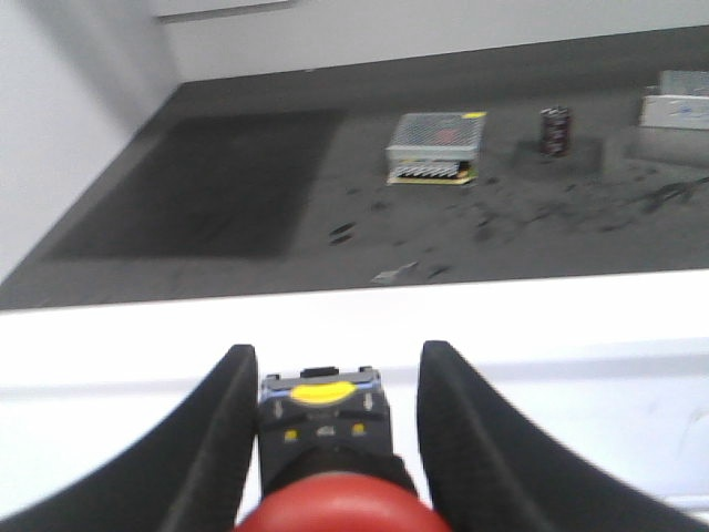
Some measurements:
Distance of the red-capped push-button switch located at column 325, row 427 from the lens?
10.5 cm

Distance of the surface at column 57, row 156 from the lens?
68.0 cm

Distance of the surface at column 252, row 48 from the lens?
107.3 cm

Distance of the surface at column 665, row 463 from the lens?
45.5 cm

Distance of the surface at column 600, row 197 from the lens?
55.4 cm

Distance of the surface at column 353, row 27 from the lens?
104.1 cm

